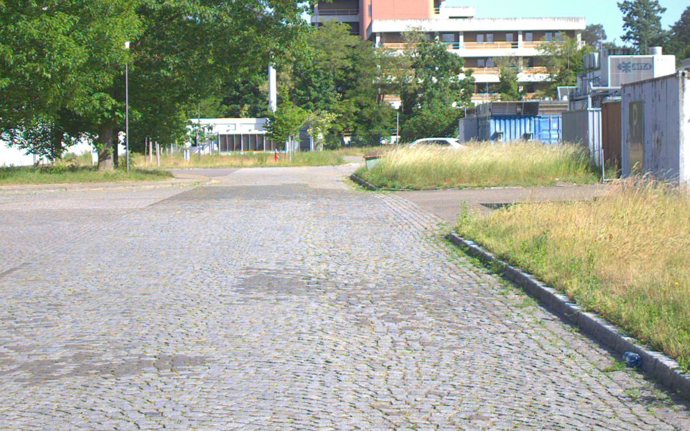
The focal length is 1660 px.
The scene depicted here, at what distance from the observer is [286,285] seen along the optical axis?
16.9 meters

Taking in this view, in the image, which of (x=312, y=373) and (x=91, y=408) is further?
(x=312, y=373)

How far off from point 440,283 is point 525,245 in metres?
1.68

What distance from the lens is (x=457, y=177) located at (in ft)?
166

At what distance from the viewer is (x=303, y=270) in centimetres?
1862

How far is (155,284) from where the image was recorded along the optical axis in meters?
17.2

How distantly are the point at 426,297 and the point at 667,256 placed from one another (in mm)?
2340

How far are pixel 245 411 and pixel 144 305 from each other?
5960 millimetres

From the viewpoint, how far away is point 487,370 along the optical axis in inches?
443

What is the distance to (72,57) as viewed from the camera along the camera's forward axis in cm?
5161

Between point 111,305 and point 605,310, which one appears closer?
point 605,310

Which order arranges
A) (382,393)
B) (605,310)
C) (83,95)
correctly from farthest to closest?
(83,95) > (605,310) > (382,393)

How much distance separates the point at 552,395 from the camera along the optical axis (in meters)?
10.2

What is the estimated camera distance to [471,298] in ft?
53.6

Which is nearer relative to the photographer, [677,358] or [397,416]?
[397,416]

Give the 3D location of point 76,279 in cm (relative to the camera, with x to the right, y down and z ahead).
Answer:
(-292, 70, 1802)

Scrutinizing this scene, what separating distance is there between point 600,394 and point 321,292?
244 inches

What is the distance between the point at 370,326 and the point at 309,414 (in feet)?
14.7

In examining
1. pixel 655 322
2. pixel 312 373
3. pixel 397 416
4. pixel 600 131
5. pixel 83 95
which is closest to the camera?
pixel 397 416

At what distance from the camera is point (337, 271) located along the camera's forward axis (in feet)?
62.7

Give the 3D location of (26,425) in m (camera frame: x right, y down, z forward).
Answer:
(-1.71, 1.12, 8.91)

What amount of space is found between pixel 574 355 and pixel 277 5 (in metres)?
56.3

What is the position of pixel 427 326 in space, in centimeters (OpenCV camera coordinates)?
(67, 91, 1367)
